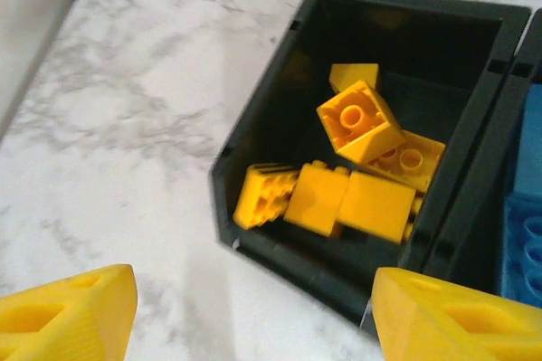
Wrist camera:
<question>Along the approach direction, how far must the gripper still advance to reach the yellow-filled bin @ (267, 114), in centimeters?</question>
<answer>13.8 centimeters</answer>
